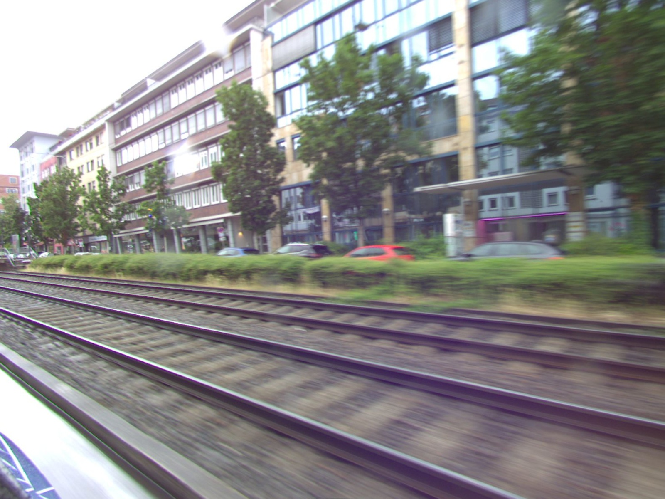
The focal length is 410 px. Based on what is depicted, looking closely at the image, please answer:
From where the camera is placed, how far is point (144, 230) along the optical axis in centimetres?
4353

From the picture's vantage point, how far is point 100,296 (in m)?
13.4

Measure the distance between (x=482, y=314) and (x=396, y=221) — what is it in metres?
16.0

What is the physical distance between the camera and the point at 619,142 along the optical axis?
1385 centimetres

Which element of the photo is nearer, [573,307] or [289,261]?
[573,307]

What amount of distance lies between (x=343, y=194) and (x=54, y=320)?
1464 cm

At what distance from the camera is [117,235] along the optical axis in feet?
159

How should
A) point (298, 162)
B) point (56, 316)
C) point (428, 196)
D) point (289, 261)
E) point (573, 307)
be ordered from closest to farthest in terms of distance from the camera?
point (573, 307), point (56, 316), point (289, 261), point (428, 196), point (298, 162)

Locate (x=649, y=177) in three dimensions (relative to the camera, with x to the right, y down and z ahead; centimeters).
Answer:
(1020, -225, 1311)

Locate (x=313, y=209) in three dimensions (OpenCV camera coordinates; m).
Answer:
(-1.29, -2.60, 27.79)

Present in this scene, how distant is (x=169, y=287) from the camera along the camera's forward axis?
558 inches

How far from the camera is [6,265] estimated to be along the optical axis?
37.1 meters

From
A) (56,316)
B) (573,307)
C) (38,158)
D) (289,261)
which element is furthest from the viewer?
(38,158)

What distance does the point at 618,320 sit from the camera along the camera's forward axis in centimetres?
640

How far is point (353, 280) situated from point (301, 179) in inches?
729

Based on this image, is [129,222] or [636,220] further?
[129,222]

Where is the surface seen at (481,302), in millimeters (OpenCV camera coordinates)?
(2920, 1006, 8047)

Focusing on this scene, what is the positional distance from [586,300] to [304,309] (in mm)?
5565

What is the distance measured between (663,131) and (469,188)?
28.4ft

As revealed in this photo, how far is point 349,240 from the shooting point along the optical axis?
26.6m

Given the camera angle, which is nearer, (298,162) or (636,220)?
(636,220)

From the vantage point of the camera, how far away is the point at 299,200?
29471 millimetres

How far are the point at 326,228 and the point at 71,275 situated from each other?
14859 millimetres
